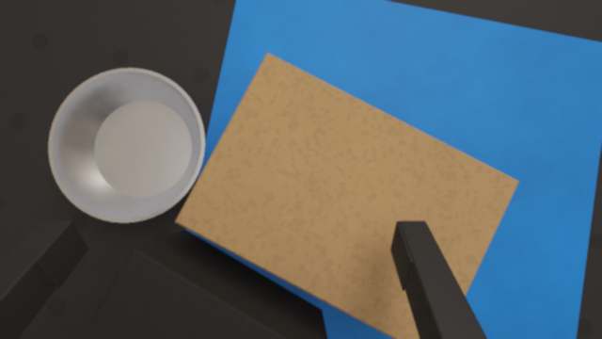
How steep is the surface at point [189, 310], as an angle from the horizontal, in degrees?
0
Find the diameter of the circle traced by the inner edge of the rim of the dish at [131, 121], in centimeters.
7
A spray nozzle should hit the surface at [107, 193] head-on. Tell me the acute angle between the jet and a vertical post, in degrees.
50
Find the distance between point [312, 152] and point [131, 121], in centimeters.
10
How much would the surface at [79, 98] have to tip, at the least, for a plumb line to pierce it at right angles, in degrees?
67
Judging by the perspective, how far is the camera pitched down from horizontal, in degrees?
86
